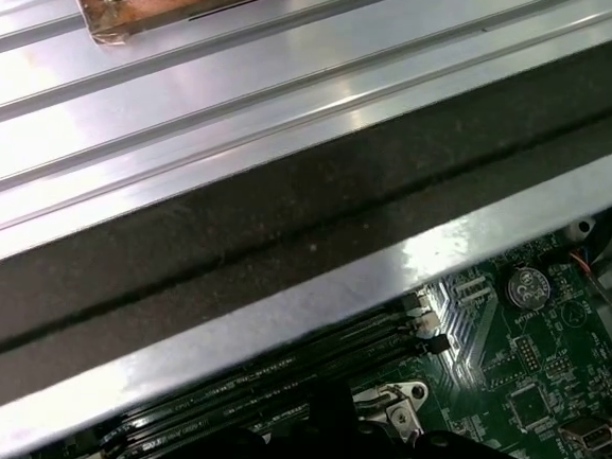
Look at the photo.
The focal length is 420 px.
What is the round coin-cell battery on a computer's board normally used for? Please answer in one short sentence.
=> It keeps the clock and basic settings powered when the computer is switched off.
What's the distance between the point at pixel (280, 234) and the point at (145, 448) (mm)?
=> That's roughly 171 millimetres.
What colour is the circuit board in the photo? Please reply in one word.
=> Green.
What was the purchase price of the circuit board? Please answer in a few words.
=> The photo cannot show that.
How far off is the point at pixel (280, 234) from whoever took this picture (mm)?
=> Its depth is about 44 millimetres.
